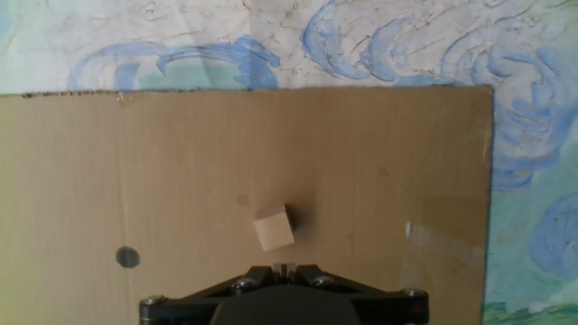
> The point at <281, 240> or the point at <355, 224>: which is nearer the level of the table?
The point at <355, 224>
